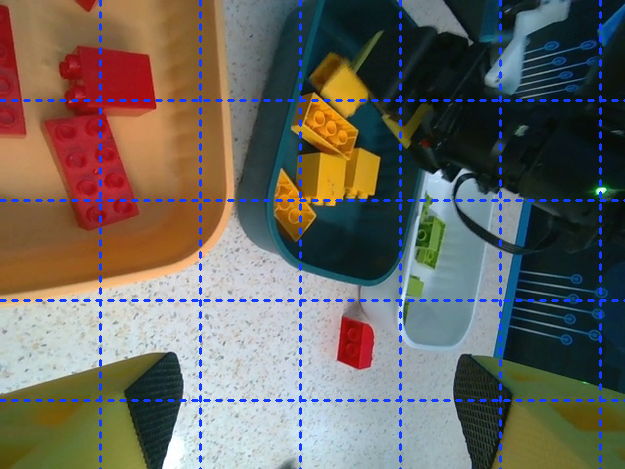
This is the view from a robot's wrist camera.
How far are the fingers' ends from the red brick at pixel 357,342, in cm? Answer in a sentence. From the fingertips, the distance to the red brick at pixel 357,342 comes to 31.2 cm.
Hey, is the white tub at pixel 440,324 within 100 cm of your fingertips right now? yes
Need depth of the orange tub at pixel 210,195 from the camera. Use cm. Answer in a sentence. The depth of the orange tub at pixel 210,195 is 24.2 cm.
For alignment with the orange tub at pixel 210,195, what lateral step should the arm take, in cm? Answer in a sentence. I need to move sideways to line up with the orange tub at pixel 210,195, and the move is 6.9 cm to the left.
